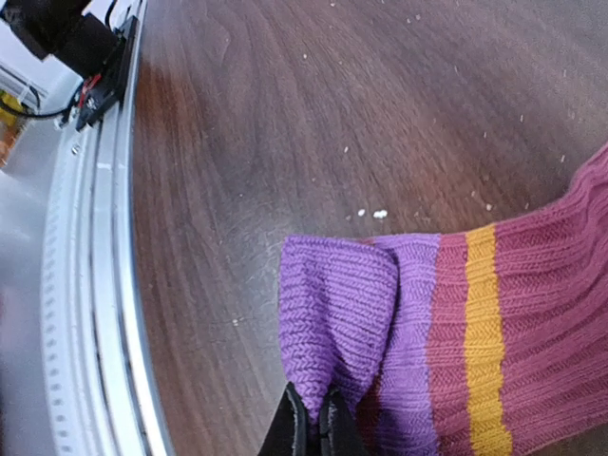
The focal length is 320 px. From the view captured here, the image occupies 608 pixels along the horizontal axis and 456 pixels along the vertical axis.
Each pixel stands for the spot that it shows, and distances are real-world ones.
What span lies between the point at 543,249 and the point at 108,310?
0.676 ft

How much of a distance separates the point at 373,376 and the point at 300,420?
0.090 ft

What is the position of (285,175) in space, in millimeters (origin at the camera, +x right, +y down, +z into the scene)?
(-10, -22, 136)

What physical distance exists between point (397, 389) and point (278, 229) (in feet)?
0.243

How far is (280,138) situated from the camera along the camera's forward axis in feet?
0.471

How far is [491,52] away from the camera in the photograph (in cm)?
11.4

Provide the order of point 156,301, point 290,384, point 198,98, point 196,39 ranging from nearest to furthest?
point 290,384, point 156,301, point 198,98, point 196,39

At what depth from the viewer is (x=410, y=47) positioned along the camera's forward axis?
13.2 cm

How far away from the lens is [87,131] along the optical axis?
0.249 m

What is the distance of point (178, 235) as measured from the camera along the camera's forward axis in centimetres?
15.2

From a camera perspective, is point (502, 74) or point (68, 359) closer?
point (502, 74)

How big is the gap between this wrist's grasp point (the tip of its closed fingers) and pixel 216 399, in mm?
48

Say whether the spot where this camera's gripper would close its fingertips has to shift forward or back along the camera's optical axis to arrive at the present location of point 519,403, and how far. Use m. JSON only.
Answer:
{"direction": "back", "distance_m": 0.023}

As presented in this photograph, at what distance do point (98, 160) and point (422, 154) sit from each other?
0.242m

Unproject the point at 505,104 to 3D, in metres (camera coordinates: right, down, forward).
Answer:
(0.078, -0.048, 0.105)

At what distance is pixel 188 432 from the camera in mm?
114

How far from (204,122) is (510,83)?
0.158 meters

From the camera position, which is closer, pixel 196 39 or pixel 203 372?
pixel 203 372

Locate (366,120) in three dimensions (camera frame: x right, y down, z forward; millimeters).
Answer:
(24, -44, 128)

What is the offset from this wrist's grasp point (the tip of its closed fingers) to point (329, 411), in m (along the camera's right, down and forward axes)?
(0.004, -0.007, -0.018)

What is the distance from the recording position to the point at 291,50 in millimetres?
164

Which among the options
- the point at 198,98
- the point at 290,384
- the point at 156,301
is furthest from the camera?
the point at 198,98

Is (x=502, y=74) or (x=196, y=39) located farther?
(x=196, y=39)

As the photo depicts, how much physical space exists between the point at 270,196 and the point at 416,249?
0.216 feet

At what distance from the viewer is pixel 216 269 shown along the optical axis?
0.442 ft

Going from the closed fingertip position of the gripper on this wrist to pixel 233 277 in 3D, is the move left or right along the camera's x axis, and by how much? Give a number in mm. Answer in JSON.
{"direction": "left", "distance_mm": 33}

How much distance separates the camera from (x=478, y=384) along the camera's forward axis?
0.249ft
